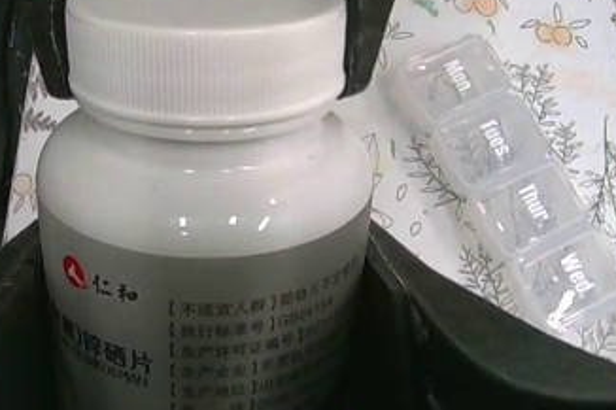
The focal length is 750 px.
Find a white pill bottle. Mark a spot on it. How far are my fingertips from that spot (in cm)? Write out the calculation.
Where the fingertips would meet: pixel (207, 226), depth ≈ 14.9 cm
White pill bottle: pixel (205, 293), depth ≈ 9.5 cm
Ahead = object depth − fingertip depth = 9.5 − 14.9 = -5.4 cm
Right of the fingertips ≈ 0.0 cm
Down from the fingertips ≈ 0.2 cm
Straight-line distance = √(ahead² + right² + down²) = √((-5.4)² + 0.0² + 0.2²) = 5.4 cm
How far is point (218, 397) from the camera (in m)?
0.10
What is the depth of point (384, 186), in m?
0.30
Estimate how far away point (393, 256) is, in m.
0.12
